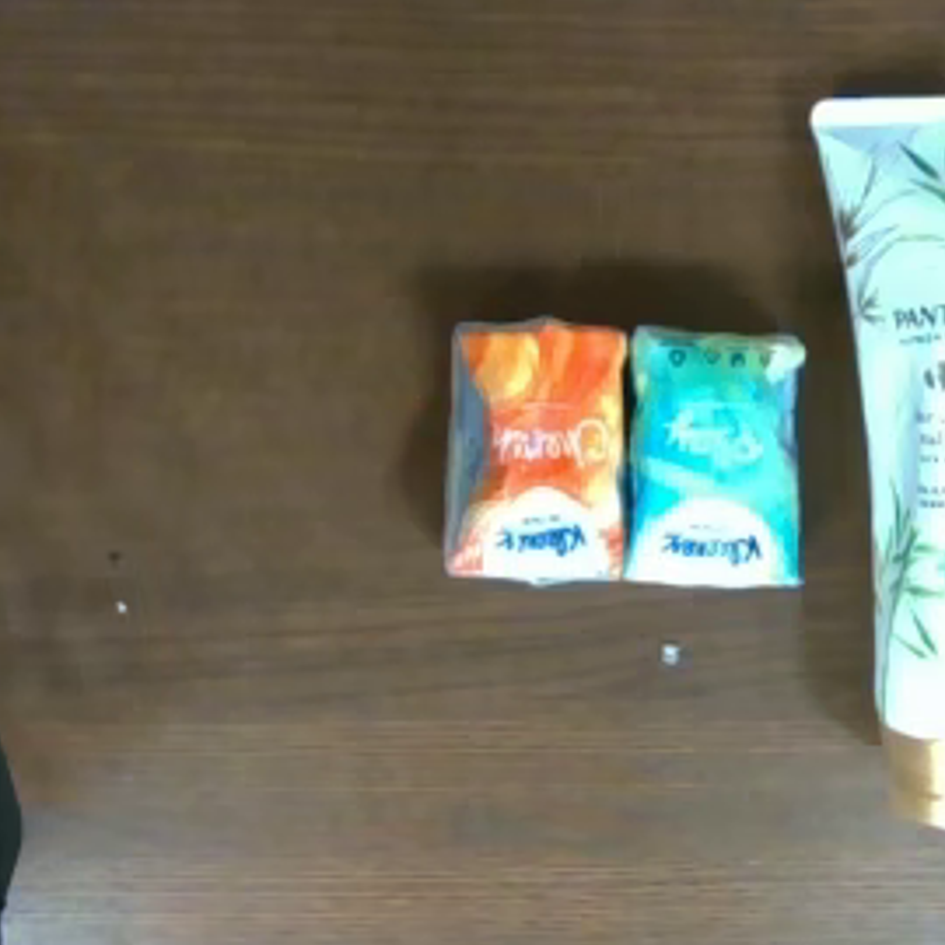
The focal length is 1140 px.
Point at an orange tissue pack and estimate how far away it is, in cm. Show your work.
Position in the image: (537, 435)
Opposite edges: (535, 323), (535, 582)
Apparent span = 582 - 323 = 259 px
Physical span ≈ 7.5 cm
Distance from the camera = focal length · physical span / apparent span = 1140 · 7.5 / 259 = 33.0 cm
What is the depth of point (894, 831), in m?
0.367
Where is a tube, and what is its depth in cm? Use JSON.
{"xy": [943, 162], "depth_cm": 32.2}
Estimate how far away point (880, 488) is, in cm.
32.3
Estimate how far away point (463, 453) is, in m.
0.335
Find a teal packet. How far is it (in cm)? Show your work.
Position in the image: (715, 383)
Opposite edges: (713, 586), (718, 338)
Apparent span = √((718 - 713)² + (586 - 338)²) = 248 px
Physical span ≈ 7.2 cm
Distance from the camera = focal length · physical span / apparent span = 1140 · 7.2 / 248 = 33.1 cm
